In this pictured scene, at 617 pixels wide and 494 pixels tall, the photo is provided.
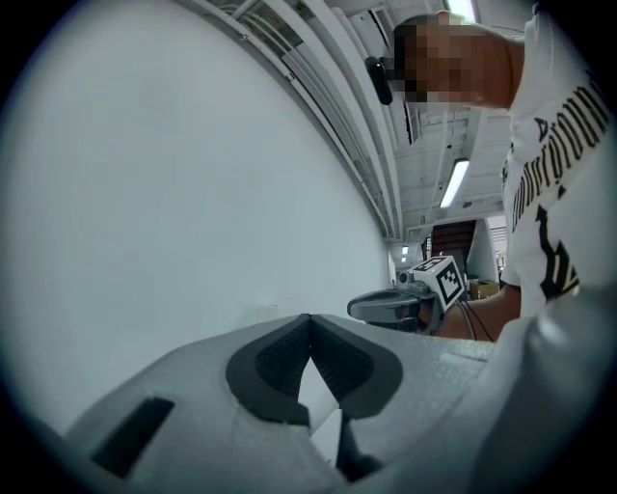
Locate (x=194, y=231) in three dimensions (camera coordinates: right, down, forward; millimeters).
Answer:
(-293, -35, 313)

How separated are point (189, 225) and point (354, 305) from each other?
40.8cm

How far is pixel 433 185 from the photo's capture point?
6.453 ft

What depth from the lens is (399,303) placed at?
0.593 ft

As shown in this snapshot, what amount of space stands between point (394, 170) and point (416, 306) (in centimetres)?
176.2

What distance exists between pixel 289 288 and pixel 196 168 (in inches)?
21.00

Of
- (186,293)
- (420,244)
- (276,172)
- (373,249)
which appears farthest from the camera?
(420,244)

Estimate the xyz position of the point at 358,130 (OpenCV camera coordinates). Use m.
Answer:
(0.447, -1.052, 1.098)

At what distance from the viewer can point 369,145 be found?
1145 millimetres

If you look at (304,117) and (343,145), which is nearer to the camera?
(304,117)

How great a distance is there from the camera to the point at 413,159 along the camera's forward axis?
1.579m

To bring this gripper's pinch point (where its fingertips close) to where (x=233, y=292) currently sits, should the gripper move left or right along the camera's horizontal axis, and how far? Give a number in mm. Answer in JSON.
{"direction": "left", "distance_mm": 229}

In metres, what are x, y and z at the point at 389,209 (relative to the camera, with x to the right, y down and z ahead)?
(1.354, -0.592, 2.233)

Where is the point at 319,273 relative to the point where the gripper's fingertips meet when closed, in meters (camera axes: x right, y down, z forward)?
(0.048, 0.107, 0.695)

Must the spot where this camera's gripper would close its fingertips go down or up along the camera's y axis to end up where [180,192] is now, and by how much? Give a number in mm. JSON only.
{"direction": "up", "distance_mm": 186}

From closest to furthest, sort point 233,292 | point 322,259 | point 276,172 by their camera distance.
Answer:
point 233,292
point 276,172
point 322,259

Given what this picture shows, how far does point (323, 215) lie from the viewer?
3.029 ft

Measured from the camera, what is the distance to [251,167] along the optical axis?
1.587 ft

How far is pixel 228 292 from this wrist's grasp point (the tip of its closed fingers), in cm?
36.3

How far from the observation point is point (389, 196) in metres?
2.258

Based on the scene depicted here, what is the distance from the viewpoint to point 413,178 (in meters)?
1.926

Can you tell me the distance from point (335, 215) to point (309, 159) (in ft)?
1.487

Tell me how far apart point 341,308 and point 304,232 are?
665mm

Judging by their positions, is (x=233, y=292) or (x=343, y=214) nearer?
(x=233, y=292)

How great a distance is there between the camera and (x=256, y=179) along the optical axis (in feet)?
1.651

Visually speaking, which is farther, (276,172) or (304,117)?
(304,117)

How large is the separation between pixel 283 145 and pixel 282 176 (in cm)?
19.4
